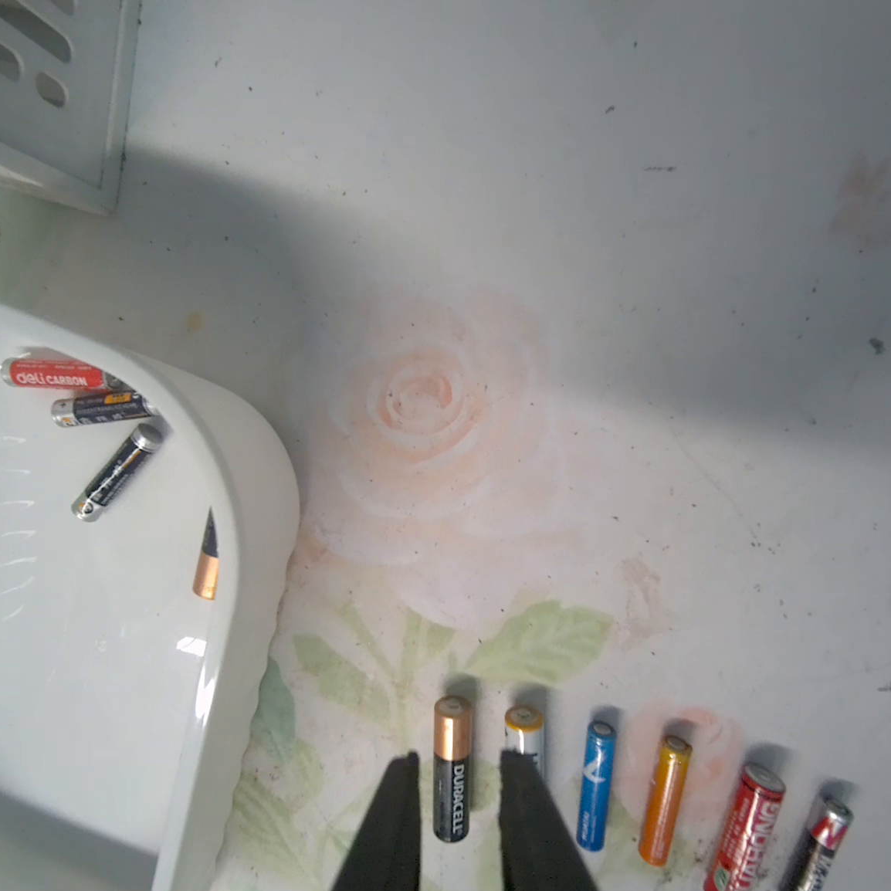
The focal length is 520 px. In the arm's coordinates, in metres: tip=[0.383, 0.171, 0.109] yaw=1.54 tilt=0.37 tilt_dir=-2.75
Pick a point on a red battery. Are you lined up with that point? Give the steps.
Red battery: pixel (41, 374)
Where the gripper would land: (487, 588)
Offset right in the image ~ -0.166 m
Offset up in the image ~ 0.071 m
Image right, in the arm's axes = (cos(yaw), sin(yaw)) = (cos(1.54), sin(1.54)) = (0.031, 1.000)
Image up, in the arm's axes = (-sin(yaw), cos(yaw)) = (-1.000, 0.031)
Move = offset right * image right + offset up * image up = -0.166 * (0.031, 1.000) + 0.071 * (-1.000, 0.031) = (-0.076, -0.164) m
Target = tip + move = (0.383, 0.171) + (-0.076, -0.164) = (0.307, 0.007) m
Distance to move = sqrt((-0.076)**2 + (-0.164)**2) = 0.181 m
Lined up (within 0.02 m)? 0.181 >= 0.02, so no
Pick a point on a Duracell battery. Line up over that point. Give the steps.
Duracell battery: pixel (452, 709)
Where the gripper would land: (487, 588)
Offset right in the image ~ -0.012 m
Offset up in the image ~ -0.040 m
Image right, in the arm's axes = (cos(yaw), sin(yaw)) = (cos(1.54), sin(1.54)) = (0.031, 1.000)
Image up, in the arm's axes = (-sin(yaw), cos(yaw)) = (-1.000, 0.031)
Move = offset right * image right + offset up * image up = -0.012 * (0.031, 1.000) + (-0.040) * (-1.000, 0.031) = (0.040, -0.013) m
Target = tip + move = (0.383, 0.171) + (0.040, -0.013) = (0.423, 0.158) m
Distance to move = sqrt(0.040**2 + (-0.013)**2) = 0.042 m
Lined up before moving (within 0.02 m)? 0.042 >= 0.02, so no
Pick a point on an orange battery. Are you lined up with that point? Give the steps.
Orange battery: pixel (658, 828)
Where the gripper would land: (487, 588)
Offset right in the image ~ 0.062 m
Offset up in the image ~ -0.077 m
Image right, in the arm's axes = (cos(yaw), sin(yaw)) = (cos(1.54), sin(1.54)) = (0.031, 1.000)
Image up, in the arm's axes = (-sin(yaw), cos(yaw)) = (-1.000, 0.031)
Move = offset right * image right + offset up * image up = 0.062 * (0.031, 1.000) + (-0.077) * (-1.000, 0.031) = (0.079, 0.060) m
Target = tip + move = (0.383, 0.171) + (0.079, 0.060) = (0.462, 0.231) m
Distance to move = sqrt(0.079**2 + 0.060**2) = 0.099 m
Lined up (within 0.02 m)? 0.099 >= 0.02, so no
